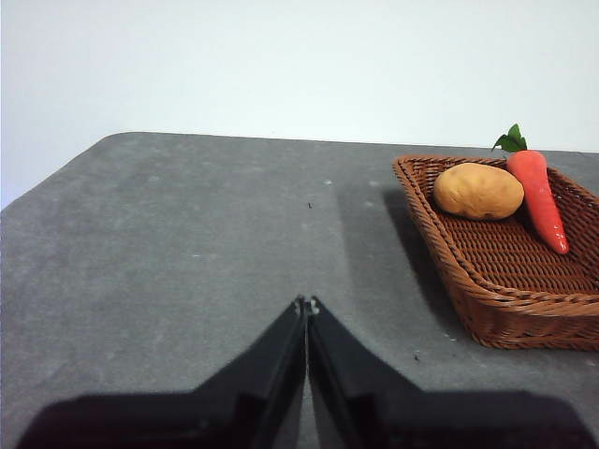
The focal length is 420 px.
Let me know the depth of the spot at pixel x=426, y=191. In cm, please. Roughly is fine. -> roughly 50 centimetres
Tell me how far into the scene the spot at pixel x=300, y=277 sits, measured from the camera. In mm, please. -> roughly 377 millimetres
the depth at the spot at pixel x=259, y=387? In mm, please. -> roughly 79 millimetres
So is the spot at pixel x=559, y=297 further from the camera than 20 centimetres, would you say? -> yes
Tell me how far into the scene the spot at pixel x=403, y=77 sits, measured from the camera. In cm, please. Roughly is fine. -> roughly 71 centimetres
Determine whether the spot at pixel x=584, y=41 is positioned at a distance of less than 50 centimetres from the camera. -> no
